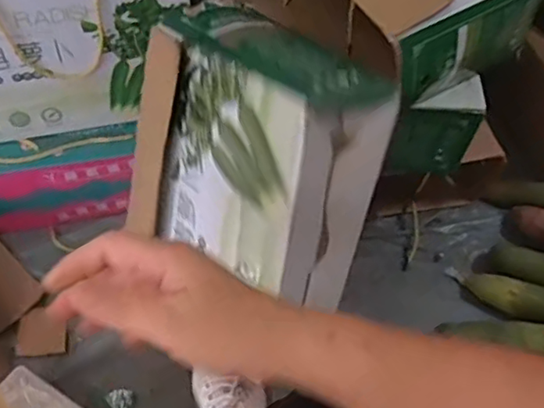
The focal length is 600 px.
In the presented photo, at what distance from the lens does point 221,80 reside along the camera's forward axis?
62.2cm

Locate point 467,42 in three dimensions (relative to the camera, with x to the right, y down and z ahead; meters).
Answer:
(0.232, -0.192, 0.718)

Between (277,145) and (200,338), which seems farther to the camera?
(277,145)

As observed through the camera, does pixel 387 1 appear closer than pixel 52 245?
Yes

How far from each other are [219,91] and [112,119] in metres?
0.32

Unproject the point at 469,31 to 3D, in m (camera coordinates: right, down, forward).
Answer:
(0.232, -0.202, 0.708)

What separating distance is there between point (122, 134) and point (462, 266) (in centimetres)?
57.2

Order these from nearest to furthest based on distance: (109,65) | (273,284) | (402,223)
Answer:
1. (273,284)
2. (109,65)
3. (402,223)

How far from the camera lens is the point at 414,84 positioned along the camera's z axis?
70.9cm

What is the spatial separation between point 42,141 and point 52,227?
0.482 feet

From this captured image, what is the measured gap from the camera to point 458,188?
107.3 centimetres

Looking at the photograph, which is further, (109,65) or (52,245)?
(52,245)

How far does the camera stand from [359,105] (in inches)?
23.33

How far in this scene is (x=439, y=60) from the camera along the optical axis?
0.71 metres

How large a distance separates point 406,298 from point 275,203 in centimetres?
38.5

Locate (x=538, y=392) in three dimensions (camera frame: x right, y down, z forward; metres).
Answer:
(0.136, 0.096, 0.308)

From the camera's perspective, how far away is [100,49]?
0.80 metres

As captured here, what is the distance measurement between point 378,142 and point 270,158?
0.12 meters

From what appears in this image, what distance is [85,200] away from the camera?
92.6 cm

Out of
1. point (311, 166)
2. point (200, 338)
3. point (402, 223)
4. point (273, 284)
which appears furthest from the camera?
point (402, 223)

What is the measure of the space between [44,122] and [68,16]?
179 millimetres

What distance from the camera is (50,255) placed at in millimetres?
904

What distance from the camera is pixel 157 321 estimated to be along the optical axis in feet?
0.99
